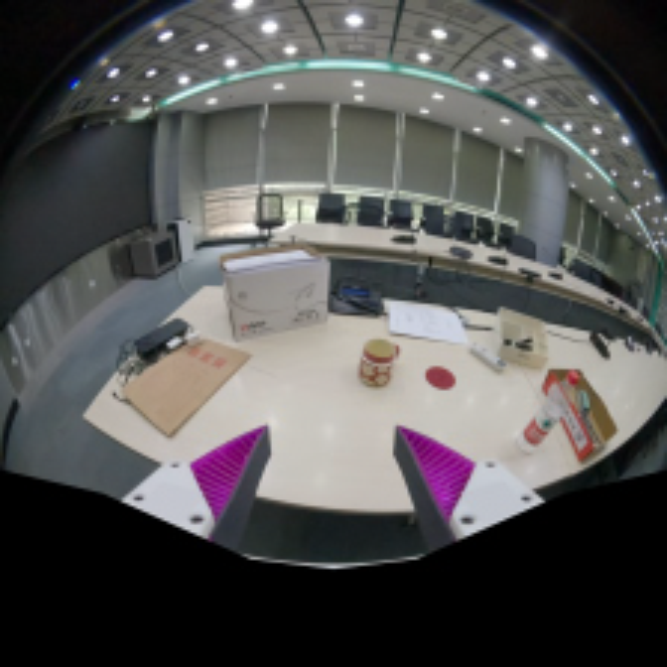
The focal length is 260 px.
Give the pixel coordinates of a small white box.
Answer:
(522, 337)

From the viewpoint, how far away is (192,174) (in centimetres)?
361.1

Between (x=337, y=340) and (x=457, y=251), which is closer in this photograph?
(x=337, y=340)

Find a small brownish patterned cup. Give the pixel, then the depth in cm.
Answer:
[379, 358], 59.5 cm

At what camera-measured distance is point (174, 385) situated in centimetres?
57.3

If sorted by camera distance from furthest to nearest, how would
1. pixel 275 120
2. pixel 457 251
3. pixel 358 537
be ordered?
pixel 275 120, pixel 457 251, pixel 358 537

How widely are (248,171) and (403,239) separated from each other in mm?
4002

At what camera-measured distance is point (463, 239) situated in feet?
16.019

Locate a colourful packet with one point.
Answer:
(582, 409)

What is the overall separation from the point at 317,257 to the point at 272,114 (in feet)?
16.644

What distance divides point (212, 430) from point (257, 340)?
0.342 m

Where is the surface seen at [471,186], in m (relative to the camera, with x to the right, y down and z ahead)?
(3.144, -3.357, 4.650)

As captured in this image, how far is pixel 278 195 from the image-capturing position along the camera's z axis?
4475 millimetres

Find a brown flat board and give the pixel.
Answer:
(186, 382)

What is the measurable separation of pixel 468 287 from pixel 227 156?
494.5 centimetres

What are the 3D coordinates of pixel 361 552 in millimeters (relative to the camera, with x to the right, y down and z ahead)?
(124, 1027, 870)

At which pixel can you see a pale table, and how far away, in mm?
(314,418), 546 mm

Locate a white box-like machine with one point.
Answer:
(275,290)

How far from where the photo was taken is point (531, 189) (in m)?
3.006

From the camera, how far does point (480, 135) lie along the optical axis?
369.1 centimetres

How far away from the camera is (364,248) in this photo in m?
1.956

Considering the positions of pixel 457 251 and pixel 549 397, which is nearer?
pixel 549 397

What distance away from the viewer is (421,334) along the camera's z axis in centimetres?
84.1
